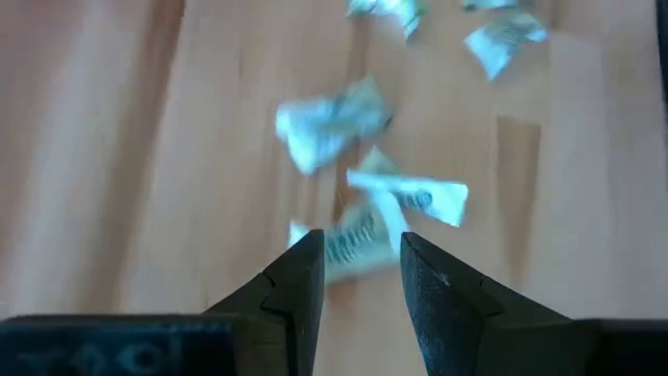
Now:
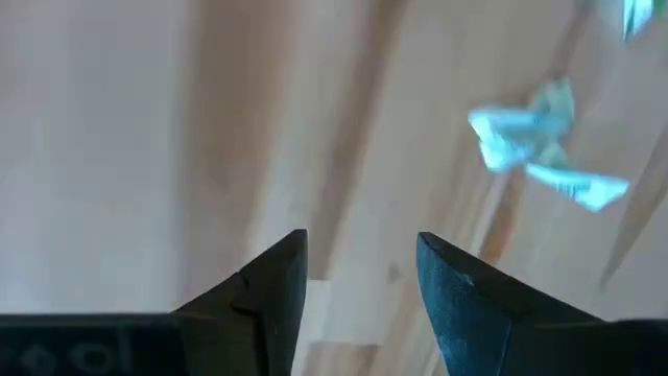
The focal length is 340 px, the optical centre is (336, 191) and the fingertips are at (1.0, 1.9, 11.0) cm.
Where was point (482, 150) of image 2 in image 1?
[293, 148]
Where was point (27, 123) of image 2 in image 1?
out of view
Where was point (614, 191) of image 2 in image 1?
[461, 197]
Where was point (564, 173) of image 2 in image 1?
[397, 182]
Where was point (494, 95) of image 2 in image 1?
[295, 94]
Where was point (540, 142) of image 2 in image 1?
[353, 136]
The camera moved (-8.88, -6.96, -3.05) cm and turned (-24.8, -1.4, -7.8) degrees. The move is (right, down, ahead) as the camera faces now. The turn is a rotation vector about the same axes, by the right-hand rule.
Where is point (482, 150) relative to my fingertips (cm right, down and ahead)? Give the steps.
Match in image 1: (293, 148)
Lens distortion: small
Without the rotation = (293, 148) rotated by (24.8, 1.4, 7.8) degrees = (313, -27)
Disparity in y = -27 − 150 = -177 px
Pixels from centre = -27 − 191 = -218 px
Depth = (focal length × move down − pixels from centre × move ahead) / disparity = (340 × (-6.96) − (-218) × (-3.05)) / (-177) = (-2366.4 − 664.9) / (-177) = -3031.3 / (-177) = 17.1 cm
Right of the camera = (x − centre x) × depth / focal length = (482 − 336) × 17.1 / 340 = 7.3 cm
Down from the camera = (y − centre y) × depth / focal length = (150 − 191) × 17.1 / 340 = -2.1 cm
Offset = (right, down, depth) − fingertips = (7.3, -2.1, 17.1) − (1.0, 1.9, 11.0) = (6.3, -4.0, 6.1) cm
Would closing now pinch that exact spot? no
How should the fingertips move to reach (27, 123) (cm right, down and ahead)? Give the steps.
Match in image 1: out of view, so can't triangulate
Estimated depth ≈ 13.6 cm
Right of the camera = (x − centre x) × depth / focal length = (27 − 336) × 13.6 / 340 = -12.4 cm
Down from the camera = (y − centre y) × depth / focal length = (123 − 191) × 13.6 / 340 = -2.7 cm
Offset = (right, down, depth) − fingertips = (-12.4, -2.7, 13.6) − (1.0, 1.9, 11.0) = (-13.4, -4.6, 2.6) cm
Would closing now pinch that exact spot? no
